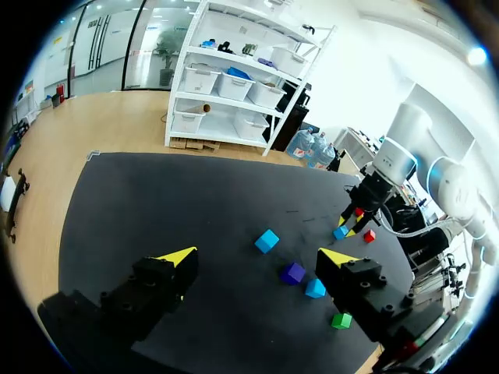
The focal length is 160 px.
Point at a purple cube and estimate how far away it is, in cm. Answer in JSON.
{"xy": [293, 273], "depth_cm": 26.5}
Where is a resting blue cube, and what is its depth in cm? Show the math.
Pixel: (269, 239)
Endpoints: (259, 249), (275, 233)
Apparent span = √((275 - 259)² + (249 - 233)²) = 23 px
Real span ≈ 4.2 cm
Distance = focal length × real span / apparent span = 160 × 4.2 / 23 = 29.2 cm
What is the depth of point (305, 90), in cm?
162.9
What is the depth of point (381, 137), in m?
2.344
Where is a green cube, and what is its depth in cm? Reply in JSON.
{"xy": [344, 319], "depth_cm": 22.0}
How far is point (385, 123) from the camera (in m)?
2.329
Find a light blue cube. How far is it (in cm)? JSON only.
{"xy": [316, 290], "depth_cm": 25.2}
